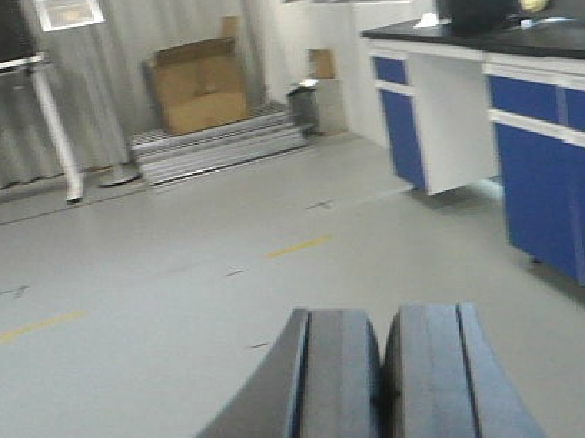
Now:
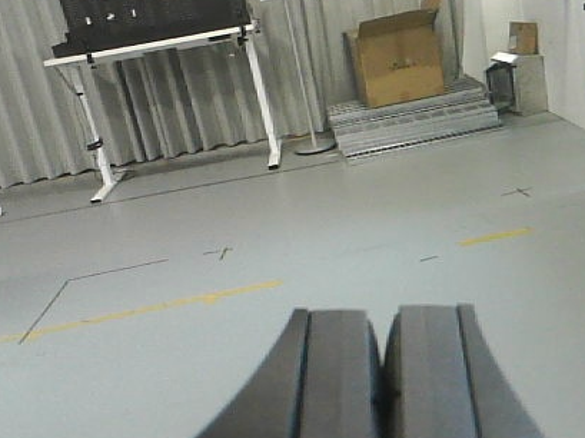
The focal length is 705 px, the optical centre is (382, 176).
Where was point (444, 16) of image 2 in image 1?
[243, 44]
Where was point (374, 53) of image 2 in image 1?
[174, 81]
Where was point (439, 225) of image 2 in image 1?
[244, 242]
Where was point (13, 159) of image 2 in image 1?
out of view
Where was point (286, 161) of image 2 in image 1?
[90, 193]
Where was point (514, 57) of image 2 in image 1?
[314, 82]
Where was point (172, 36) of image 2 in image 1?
out of view
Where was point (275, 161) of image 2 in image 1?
[75, 194]
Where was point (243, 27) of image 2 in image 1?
[29, 59]
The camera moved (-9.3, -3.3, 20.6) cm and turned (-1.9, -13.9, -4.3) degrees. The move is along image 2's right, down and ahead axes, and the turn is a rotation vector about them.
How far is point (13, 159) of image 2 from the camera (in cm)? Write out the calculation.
Match in image 1: out of view, so can't triangulate
Depth by eye ~ 469.2 cm
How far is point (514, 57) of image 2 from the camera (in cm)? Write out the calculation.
Match in image 1: (314, 82)
Lens distortion: small
Corrected for the turn = (314, 82) rotated by (1.9, 13.9, 4.3) degrees = (494, 59)
Parallax in x = 494 - 514 = -20 px
Pixels from centre = 494 - 382 = 112 px
Depth = (focal length * move right - pixels from centre * move ahead) / parallax = (705 * (-9.3) - 112 * 20.6) / (-20) = (-6556.5 - 2307.2) / (-20) = -8863.7 / (-20) = 443.2 cm
